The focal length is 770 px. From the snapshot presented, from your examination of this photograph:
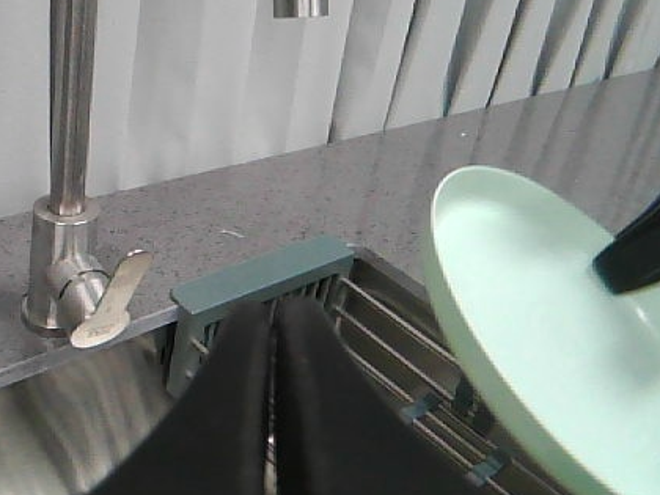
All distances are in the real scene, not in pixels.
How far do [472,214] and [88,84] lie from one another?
24.5 cm

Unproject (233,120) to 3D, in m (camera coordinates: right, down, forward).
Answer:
(-0.100, -0.130, 0.784)

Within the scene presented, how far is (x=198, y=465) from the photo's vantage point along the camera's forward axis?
0.075m

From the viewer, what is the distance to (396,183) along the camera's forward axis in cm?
87.1

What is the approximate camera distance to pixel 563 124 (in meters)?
1.159

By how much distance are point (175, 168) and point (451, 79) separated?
0.461 m

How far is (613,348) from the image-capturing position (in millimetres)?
419

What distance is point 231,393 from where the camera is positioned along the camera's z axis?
0.089m

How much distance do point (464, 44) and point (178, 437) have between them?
101.3 centimetres

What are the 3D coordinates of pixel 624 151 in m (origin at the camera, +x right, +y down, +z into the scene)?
(0.406, -0.134, 1.113)

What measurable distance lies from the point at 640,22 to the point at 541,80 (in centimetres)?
29.3

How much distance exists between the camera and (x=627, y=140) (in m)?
1.158

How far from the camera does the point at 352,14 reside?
0.848m

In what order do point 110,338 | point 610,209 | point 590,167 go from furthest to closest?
point 590,167 > point 610,209 > point 110,338

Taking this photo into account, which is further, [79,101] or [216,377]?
[79,101]

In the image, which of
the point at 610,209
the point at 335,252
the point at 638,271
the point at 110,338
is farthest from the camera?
the point at 610,209

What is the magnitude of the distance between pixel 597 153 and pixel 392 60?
0.344 metres

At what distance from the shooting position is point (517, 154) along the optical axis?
102.1cm

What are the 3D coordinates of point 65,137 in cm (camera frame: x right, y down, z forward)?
(-16.8, -6.9, 47.4)

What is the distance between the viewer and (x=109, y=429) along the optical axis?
1.963 ft

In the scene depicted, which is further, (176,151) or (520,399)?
(176,151)

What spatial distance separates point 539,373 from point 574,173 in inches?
26.09
